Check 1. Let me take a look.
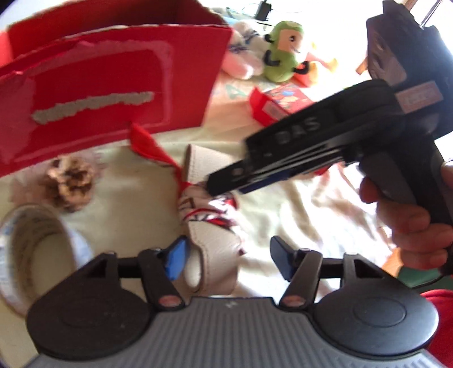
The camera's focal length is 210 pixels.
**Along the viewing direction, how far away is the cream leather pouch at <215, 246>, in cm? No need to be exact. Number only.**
14

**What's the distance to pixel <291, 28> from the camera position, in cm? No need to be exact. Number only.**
28

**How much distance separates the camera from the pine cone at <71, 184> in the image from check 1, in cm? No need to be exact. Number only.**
14

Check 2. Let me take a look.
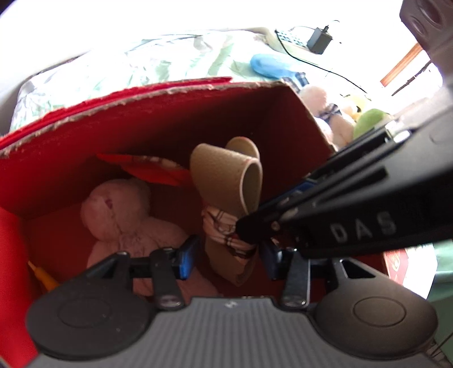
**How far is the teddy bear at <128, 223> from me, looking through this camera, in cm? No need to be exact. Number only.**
15

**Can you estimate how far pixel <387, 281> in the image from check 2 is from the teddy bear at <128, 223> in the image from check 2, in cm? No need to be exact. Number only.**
17

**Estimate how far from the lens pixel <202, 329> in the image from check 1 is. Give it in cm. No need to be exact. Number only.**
5

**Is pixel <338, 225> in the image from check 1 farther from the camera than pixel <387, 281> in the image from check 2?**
Yes.

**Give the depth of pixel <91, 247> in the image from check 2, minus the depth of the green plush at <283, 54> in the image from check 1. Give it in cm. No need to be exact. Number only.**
-13

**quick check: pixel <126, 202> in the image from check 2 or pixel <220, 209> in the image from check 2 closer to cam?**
pixel <220, 209> in the image from check 2

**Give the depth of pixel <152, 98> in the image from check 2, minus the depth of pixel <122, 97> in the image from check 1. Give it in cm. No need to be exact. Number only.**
-4

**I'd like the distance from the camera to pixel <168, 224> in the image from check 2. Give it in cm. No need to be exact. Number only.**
17

